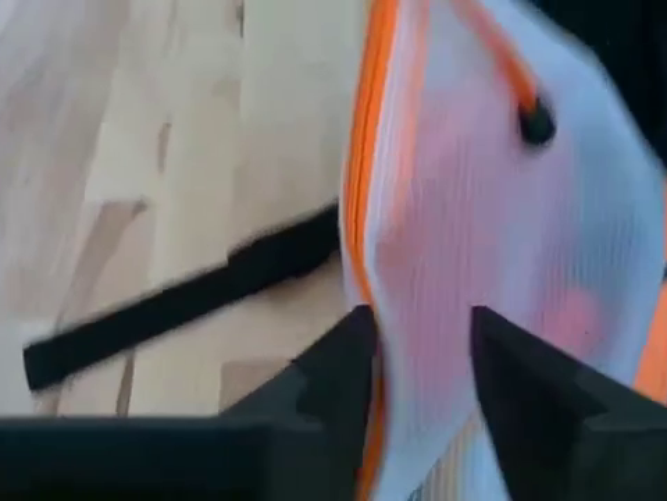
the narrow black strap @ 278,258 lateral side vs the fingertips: left
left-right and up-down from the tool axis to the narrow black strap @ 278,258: left 7 cm, then down 3 cm
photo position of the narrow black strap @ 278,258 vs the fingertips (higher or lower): higher
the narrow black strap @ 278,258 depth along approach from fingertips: 13 cm
